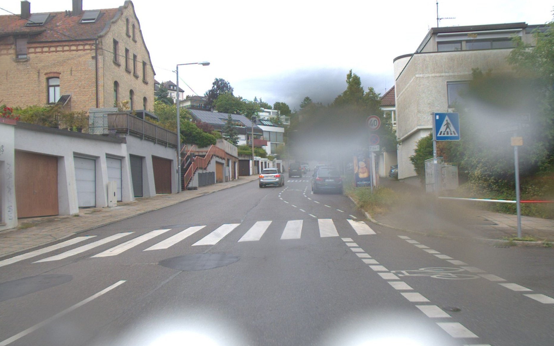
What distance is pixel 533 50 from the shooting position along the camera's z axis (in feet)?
58.1

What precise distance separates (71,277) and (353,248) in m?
5.69

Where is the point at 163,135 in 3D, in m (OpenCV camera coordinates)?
(-7.34, -2.31, 31.27)

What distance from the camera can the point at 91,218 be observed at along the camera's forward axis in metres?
18.5

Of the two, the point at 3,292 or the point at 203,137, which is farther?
the point at 203,137

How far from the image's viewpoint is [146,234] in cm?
1385

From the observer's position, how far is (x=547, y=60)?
18.6 meters

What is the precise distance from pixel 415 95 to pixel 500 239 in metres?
17.9

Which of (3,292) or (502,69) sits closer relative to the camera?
(3,292)

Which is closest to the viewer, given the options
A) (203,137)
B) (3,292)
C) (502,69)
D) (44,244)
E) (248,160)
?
(3,292)

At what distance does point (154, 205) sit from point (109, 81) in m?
15.2

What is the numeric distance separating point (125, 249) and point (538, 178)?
554 inches

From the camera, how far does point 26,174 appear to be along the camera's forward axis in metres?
17.0

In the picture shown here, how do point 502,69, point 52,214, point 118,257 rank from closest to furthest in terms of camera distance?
point 118,257 < point 52,214 < point 502,69

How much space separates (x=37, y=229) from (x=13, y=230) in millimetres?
712

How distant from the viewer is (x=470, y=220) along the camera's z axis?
14421 millimetres

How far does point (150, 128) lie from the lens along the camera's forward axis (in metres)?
29.0

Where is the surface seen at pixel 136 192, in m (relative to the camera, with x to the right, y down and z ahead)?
(-7.88, 1.04, 27.25)

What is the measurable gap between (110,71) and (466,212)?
2780 cm

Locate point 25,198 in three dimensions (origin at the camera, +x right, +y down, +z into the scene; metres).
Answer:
(-8.78, 0.86, 16.96)

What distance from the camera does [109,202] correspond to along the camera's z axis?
890 inches

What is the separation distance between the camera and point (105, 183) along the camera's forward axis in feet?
73.9

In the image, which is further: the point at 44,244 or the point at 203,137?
the point at 203,137
